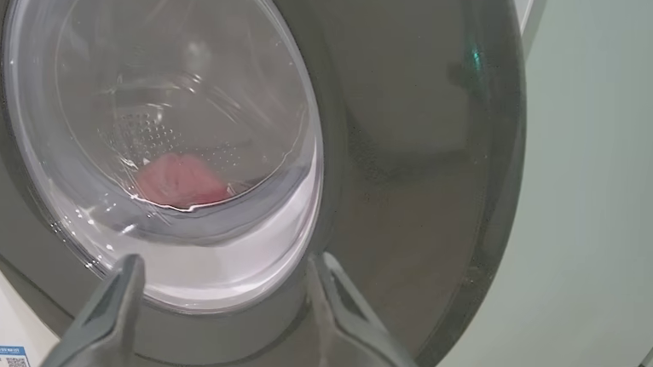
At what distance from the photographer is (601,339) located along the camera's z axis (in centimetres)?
70.5

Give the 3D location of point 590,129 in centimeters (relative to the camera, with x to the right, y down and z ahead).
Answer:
(27.9, -5.6, 51.6)

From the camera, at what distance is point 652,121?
20.89 inches

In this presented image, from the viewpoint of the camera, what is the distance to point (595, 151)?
53.1 cm

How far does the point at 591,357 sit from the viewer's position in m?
0.722

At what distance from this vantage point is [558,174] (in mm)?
534

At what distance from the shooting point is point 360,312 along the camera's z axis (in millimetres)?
86

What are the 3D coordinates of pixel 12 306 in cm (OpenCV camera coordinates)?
(-39.9, 15.7, 46.1)

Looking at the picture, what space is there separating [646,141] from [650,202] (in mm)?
91

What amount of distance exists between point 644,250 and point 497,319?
0.677 feet

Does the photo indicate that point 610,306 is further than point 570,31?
Yes

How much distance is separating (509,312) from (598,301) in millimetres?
131

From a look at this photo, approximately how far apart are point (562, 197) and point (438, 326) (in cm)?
39.3

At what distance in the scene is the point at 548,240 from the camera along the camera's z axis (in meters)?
0.579

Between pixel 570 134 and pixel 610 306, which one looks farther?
pixel 610 306

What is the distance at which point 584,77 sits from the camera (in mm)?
484

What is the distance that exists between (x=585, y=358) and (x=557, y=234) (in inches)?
11.13

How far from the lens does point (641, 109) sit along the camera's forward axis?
51.9 cm

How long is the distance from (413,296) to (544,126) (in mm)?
348

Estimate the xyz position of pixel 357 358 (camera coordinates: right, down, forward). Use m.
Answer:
(0.006, 0.032, 0.077)
